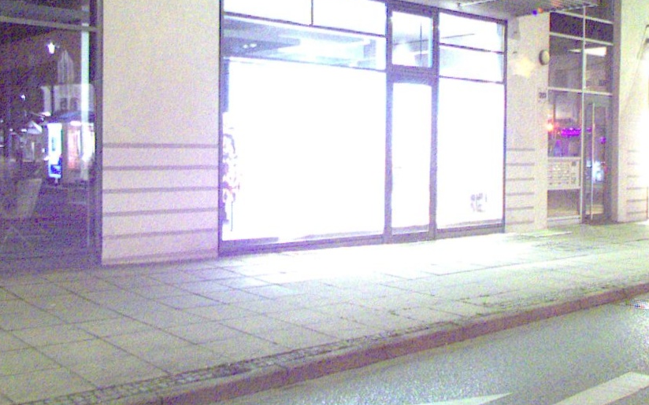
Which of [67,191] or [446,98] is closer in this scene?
[67,191]

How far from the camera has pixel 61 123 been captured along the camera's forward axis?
1073 centimetres

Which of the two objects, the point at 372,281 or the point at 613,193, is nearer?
the point at 372,281

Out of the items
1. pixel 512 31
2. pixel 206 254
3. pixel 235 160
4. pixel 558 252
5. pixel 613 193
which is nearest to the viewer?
pixel 206 254

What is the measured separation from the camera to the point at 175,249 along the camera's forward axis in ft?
30.2

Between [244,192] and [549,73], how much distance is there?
972 cm

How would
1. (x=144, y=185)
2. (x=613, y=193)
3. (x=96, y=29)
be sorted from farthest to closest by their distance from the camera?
(x=613, y=193)
(x=144, y=185)
(x=96, y=29)

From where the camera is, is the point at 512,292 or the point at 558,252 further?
the point at 558,252

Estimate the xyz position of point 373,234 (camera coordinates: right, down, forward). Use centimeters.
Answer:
(69, 44, 1155)

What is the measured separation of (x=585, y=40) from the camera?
15.5 metres

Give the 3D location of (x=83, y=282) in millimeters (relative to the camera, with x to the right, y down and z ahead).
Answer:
(-2358, 759, 7504)

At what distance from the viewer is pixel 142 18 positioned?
8745 millimetres

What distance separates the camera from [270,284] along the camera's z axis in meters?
7.98

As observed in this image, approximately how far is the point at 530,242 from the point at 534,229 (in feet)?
6.85

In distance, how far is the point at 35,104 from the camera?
1184 cm

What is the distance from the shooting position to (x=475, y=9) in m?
12.9

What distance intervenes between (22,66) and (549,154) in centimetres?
932

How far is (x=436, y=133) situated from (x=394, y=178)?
0.99 m

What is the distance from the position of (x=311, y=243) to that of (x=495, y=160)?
468cm

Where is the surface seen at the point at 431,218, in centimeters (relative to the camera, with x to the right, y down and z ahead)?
(164, 23, 1244)

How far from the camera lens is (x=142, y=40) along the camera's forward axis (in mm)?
8758

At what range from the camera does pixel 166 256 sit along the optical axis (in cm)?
914

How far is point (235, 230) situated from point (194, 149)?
146 cm
